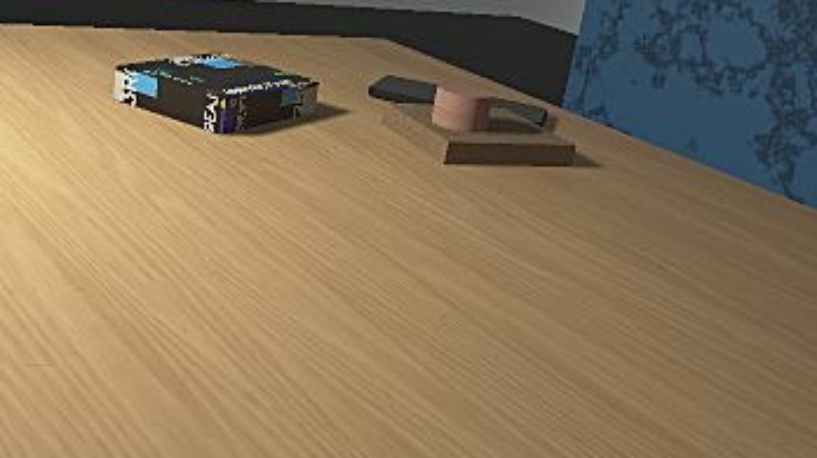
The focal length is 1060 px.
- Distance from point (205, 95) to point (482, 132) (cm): 20.0
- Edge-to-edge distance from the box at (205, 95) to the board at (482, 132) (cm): 5.2
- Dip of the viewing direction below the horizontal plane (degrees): 19
